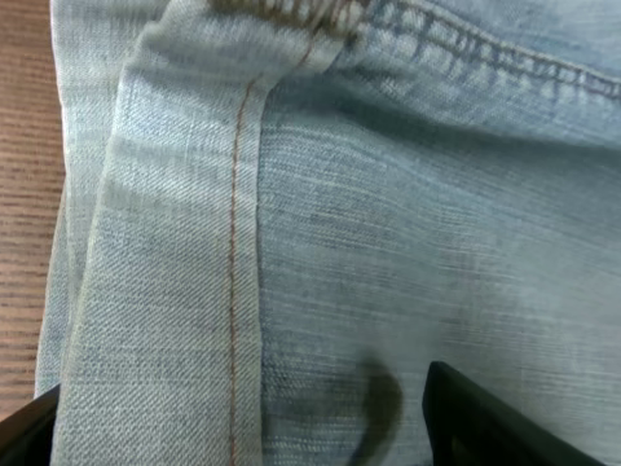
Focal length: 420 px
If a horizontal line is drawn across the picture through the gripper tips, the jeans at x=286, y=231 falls above it.
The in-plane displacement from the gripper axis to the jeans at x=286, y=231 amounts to 4 mm right and 25 mm up.
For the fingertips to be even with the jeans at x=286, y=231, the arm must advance 26 mm.
